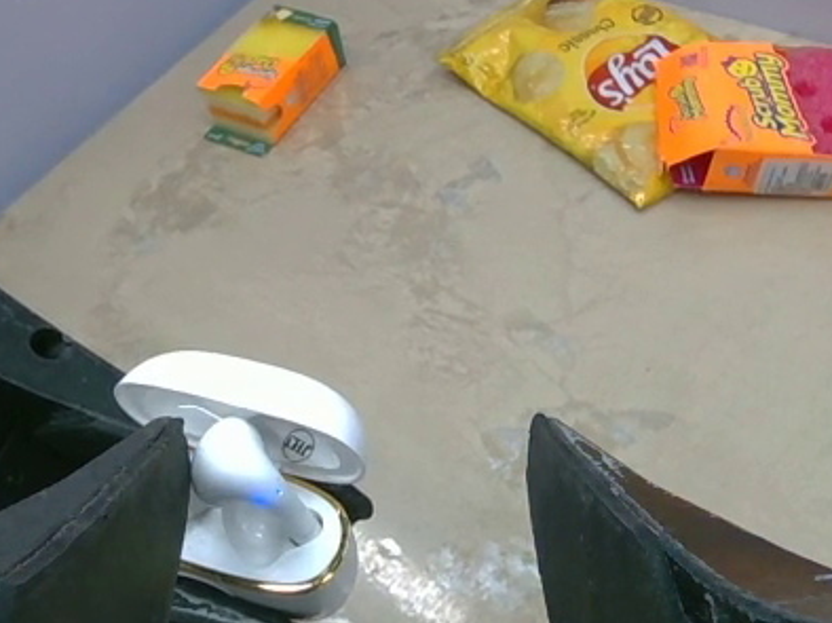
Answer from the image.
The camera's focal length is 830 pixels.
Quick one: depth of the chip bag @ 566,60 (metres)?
~0.660 metres
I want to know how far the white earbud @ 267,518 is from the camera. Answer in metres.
~0.153 metres
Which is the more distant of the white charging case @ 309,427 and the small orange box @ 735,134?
the small orange box
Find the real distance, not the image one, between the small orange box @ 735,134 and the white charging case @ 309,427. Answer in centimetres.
~49.6 centimetres
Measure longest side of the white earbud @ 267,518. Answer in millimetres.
~27 millimetres
